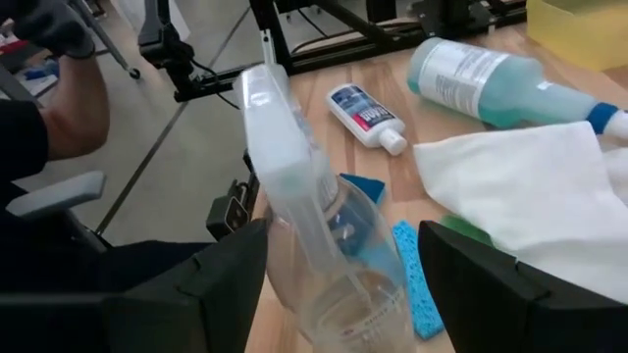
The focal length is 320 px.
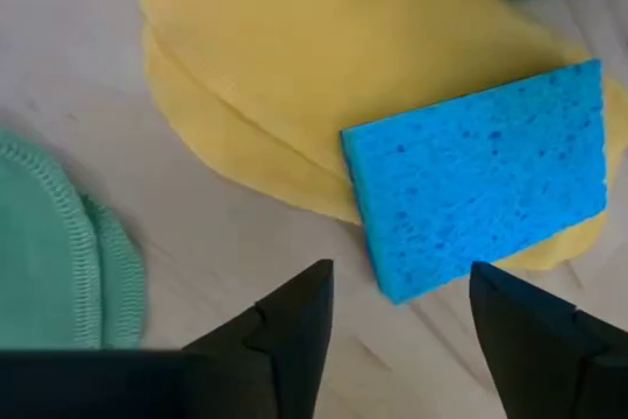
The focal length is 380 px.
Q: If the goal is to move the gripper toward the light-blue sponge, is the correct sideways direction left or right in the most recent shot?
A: Right.
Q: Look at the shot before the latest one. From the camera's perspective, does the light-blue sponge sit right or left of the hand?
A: Right.
